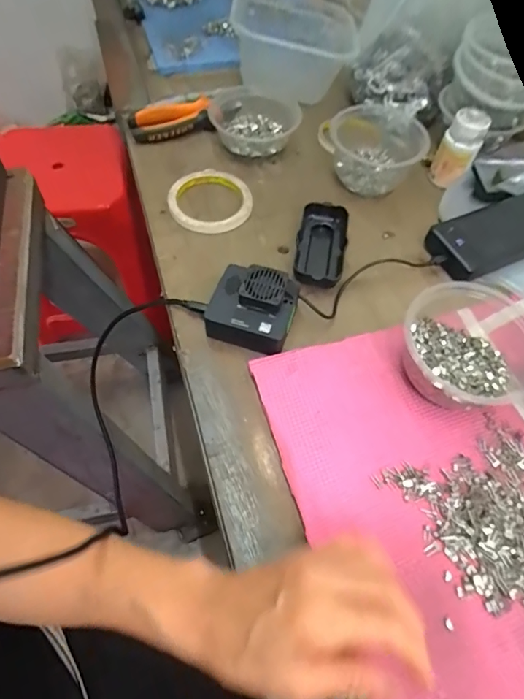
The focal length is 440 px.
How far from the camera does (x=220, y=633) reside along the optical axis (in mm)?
254

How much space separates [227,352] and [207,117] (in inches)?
12.70

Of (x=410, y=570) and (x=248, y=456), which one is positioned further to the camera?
(x=248, y=456)

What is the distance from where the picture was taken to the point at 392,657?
0.781 ft

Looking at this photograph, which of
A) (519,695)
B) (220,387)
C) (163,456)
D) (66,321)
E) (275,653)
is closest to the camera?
(275,653)

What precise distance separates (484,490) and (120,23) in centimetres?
84.3

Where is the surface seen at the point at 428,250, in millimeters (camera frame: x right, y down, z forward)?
(188, -111, 497)

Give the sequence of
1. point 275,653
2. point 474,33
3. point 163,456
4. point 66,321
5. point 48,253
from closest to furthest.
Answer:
point 275,653 < point 474,33 < point 48,253 < point 163,456 < point 66,321

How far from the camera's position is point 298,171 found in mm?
559

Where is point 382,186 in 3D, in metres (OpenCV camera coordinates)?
(0.150, -0.202, 0.546)

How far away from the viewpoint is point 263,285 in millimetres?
413

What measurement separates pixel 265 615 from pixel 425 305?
27.7 centimetres

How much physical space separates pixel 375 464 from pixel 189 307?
227 mm

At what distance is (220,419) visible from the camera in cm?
39.1

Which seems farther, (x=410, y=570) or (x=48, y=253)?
(x=48, y=253)

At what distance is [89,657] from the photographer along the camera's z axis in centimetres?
47.9

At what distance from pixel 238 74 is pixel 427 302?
1.518 ft

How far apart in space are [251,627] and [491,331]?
1.158 feet

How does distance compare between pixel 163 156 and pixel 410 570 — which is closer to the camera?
pixel 410 570

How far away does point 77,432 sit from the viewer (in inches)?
24.54

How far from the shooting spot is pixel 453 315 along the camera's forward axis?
44.5 cm

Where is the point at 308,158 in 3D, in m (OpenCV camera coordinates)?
(0.060, -0.249, 0.574)

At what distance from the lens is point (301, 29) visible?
0.711m
